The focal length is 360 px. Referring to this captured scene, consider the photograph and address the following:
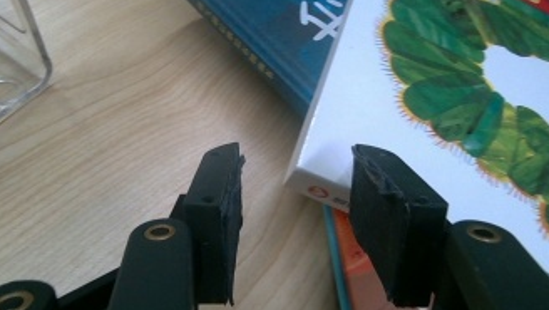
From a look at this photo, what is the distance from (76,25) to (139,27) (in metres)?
0.028

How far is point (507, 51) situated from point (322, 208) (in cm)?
10.5

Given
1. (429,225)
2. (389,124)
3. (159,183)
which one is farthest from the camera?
(159,183)

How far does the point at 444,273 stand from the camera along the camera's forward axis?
2.76 inches

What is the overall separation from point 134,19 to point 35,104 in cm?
6.3

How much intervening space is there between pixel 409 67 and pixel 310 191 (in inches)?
2.78

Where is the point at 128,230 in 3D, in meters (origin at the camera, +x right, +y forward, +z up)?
(-0.053, 0.130, -0.028)

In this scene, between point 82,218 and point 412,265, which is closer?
point 412,265

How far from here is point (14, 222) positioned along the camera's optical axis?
12.1 cm

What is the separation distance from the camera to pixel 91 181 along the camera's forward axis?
13.4cm

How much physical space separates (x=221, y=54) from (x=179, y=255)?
133 mm

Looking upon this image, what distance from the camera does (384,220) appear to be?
7.8 cm

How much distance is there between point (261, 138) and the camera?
162 millimetres

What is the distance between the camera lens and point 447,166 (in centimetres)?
12.1

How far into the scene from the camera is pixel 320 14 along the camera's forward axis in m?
0.165

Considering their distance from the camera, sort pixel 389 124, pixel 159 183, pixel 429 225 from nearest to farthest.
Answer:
pixel 429 225 < pixel 389 124 < pixel 159 183

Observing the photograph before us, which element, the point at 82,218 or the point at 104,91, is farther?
the point at 104,91

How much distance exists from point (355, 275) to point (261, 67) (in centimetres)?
8.6

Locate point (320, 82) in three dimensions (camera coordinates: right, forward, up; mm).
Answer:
(16, 131, 26)

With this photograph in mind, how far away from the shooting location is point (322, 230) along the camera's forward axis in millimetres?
148

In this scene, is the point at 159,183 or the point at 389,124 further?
the point at 159,183

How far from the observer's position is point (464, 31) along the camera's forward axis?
0.160 meters

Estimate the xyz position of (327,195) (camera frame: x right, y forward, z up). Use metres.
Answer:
(0.014, 0.100, -0.011)
